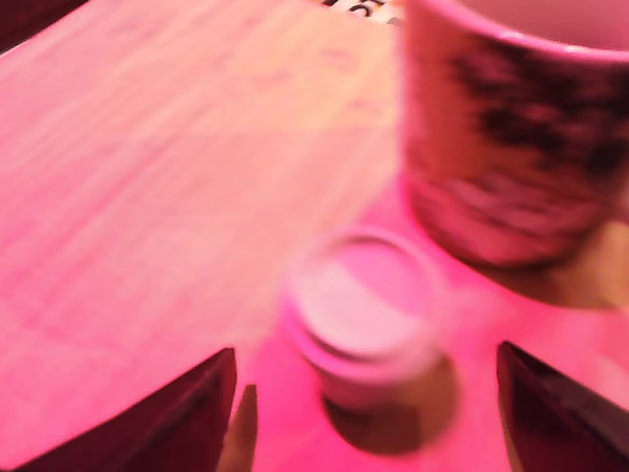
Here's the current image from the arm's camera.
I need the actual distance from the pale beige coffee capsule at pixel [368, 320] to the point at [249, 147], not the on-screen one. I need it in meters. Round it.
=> 0.11 metres
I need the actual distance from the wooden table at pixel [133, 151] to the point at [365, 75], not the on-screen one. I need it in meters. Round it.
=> 0.10 metres
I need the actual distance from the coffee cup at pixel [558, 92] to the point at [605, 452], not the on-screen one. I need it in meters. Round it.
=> 0.07 metres
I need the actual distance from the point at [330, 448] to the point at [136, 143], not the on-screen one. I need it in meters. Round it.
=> 0.13 metres
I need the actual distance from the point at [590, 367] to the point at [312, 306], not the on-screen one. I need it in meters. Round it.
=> 0.09 metres
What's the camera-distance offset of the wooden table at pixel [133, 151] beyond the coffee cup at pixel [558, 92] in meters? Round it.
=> 0.09 metres
